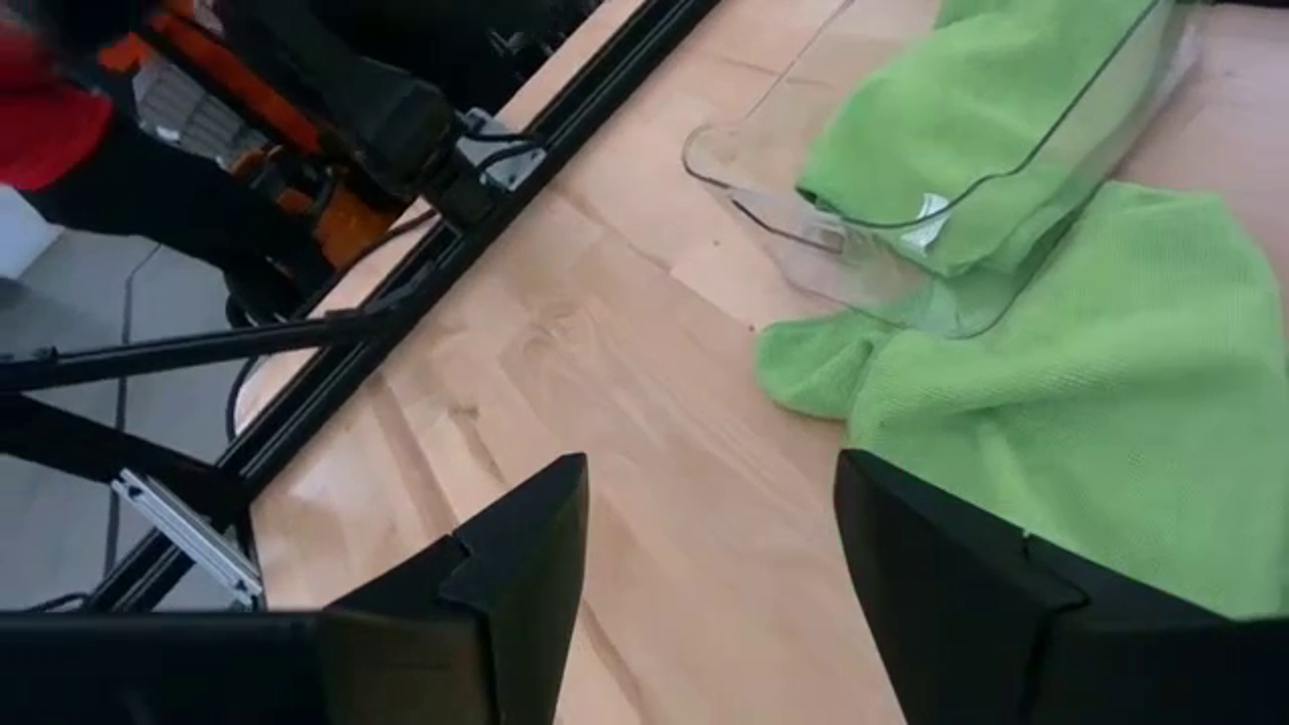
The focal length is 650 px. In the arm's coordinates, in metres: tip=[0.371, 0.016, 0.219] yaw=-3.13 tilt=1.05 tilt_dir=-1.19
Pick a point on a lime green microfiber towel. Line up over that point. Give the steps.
Lime green microfiber towel: at (941, 131)
Going straight down, the gripper lands at: (962, 667)
Offset right in the image ≈ 0.061 m, after correcting for the viewing angle (in raw pixels, the point is left of the landing spot)
Offset up in the image ≈ 0.263 m
Image right, in the arm's axes = (cos(yaw), sin(yaw)) = (cos(-3.13), sin(-3.13)) = (-1.000, -0.012)
Image up, in the arm's axes = (-sin(yaw), cos(yaw)) = (0.012, -1.000)
Move = offset right × image right + offset up × image up = 0.061 × (-1.000, -0.012) + 0.263 × (0.012, -1.000) = (-0.058, -0.264) m
Target = tip + move = (0.371, 0.016) + (-0.058, -0.264) = (0.313, -0.248) m
Distance to move = √((-0.058)² + (-0.264)²) = 0.270 m
Lined up before the move (within 0.02 m)? 0.270 ≥ 0.02, so no
